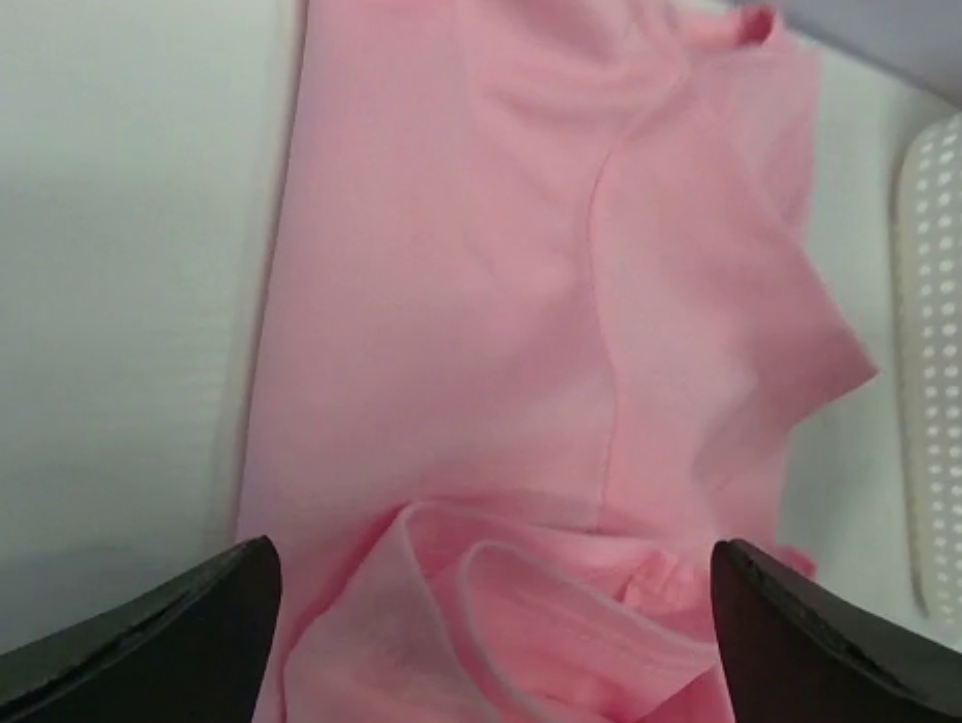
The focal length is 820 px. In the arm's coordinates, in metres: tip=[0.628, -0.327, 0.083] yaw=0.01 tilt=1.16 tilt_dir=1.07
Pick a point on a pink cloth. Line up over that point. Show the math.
Pink cloth: at (554, 333)
Spot straight below the gripper: (374, 545)
Gap right in the image ≈ 0.071 m
Gap up in the image ≈ 0.058 m
Image right, in the arm's axes = (cos(yaw), sin(yaw)) = (cos(0.01), sin(0.01)) = (1.000, 0.010)
Image up, in the arm's axes = (-sin(yaw), cos(yaw)) = (-0.010, 1.000)
Move = gap right * image right + gap up * image up = 0.071 * (1.000, 0.010) + 0.058 * (-0.010, 1.000) = (0.070, 0.059) m
Goal = tip + move = (0.628, -0.327) + (0.070, 0.059) = (0.698, -0.268) m
Distance to move = sqrt(0.070^2 + 0.059^2) = 0.092 m
Lined up before the move (within 0.02 m)? 0.092 >= 0.02, so no
